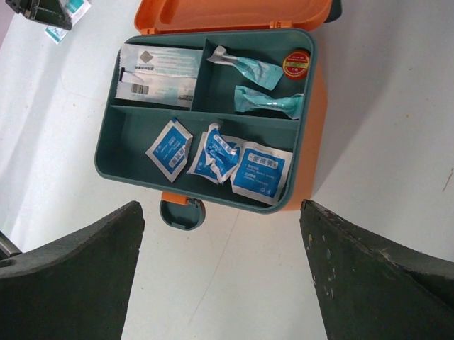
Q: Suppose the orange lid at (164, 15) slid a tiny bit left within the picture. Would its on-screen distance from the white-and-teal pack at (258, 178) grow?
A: Yes
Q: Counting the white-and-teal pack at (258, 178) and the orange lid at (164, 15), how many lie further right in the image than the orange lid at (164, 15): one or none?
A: One
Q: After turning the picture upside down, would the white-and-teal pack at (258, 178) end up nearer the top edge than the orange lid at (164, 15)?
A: Yes
